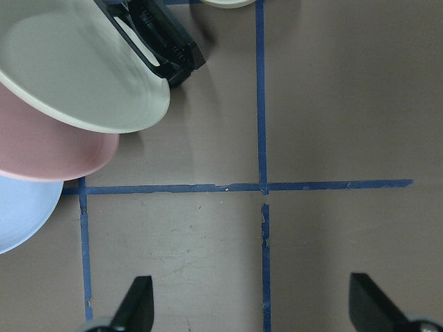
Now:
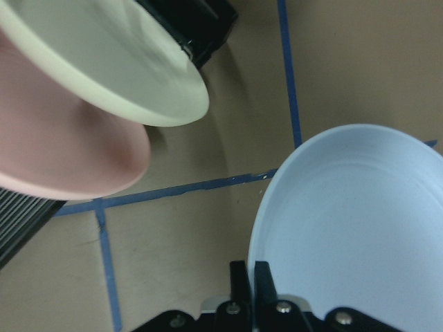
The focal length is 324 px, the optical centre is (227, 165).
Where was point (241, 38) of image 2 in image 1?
[218, 61]
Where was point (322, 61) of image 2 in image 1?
[295, 88]
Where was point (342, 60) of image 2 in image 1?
[315, 89]
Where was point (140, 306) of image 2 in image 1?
[106, 282]
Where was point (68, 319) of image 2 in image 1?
[49, 280]
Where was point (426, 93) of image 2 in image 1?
[403, 129]
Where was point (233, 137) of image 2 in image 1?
[202, 149]
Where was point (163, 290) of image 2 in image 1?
[126, 273]
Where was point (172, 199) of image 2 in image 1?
[143, 196]
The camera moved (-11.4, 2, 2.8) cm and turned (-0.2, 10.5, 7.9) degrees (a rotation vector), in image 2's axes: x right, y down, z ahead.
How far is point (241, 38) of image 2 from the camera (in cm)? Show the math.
Same point in image 1: (218, 61)
Lens distortion: small
Corrected for the turn = (218, 61) rotated by (0.2, -10.5, -7.9) degrees = (143, 63)
Disparity in x = 143 - 241 = -98 px
Pixels from centre = 143 - 227 = -84 px
Depth = (focal length * move right - pixels from centre * move ahead) / disparity = (324 * (-11.4) - (-84) * 2.8) / (-98) = (-3693.6 - (-235.2)) / (-98) = -3458.4 / (-98) = 35.3 cm
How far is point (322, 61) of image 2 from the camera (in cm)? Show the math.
Same point in image 1: (295, 88)
Lens distortion: small
Corrected for the turn = (295, 88) rotated by (0.2, -10.5, -7.9) degrees = (224, 84)
Disparity in x = 224 - 322 = -98 px
Pixels from centre = 224 - 227 = -3 px
Depth = (focal length * move right - pixels from centre * move ahead) / disparity = (324 * (-11.4) - (-3) * 2.8) / (-98) = (-3693.6 - (-8.4)) / (-98) = -3685.2 / (-98) = 37.6 cm
